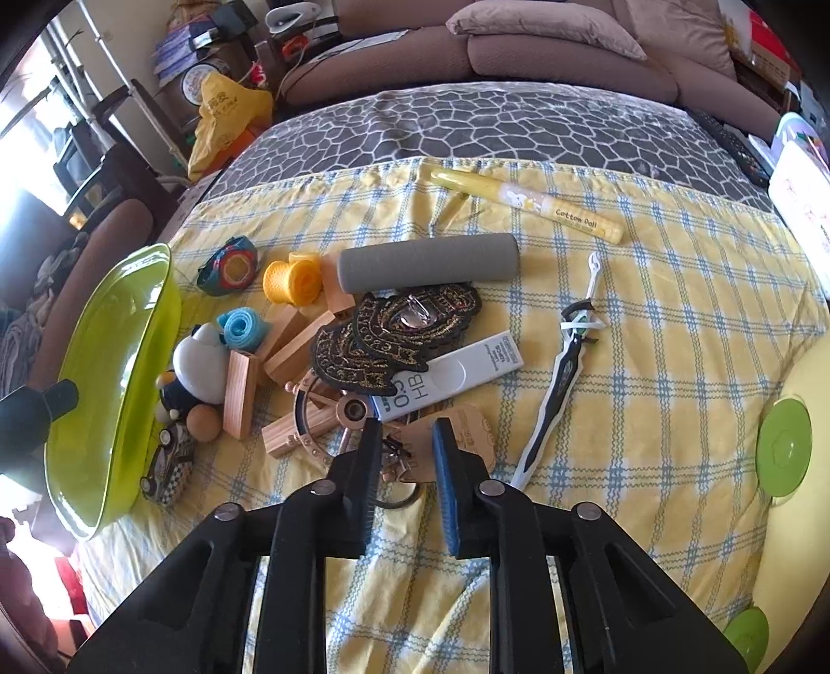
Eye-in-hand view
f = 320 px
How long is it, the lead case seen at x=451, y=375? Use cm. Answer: I make the lead case seen at x=451, y=375 about 8 centimetres.
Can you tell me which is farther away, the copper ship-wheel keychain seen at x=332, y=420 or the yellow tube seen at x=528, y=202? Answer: I think the yellow tube.
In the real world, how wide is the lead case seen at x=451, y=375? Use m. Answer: 0.02 metres or so.
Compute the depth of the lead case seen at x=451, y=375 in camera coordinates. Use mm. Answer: 149 millimetres.
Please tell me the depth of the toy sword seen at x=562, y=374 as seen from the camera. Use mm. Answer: Close to 144 millimetres.
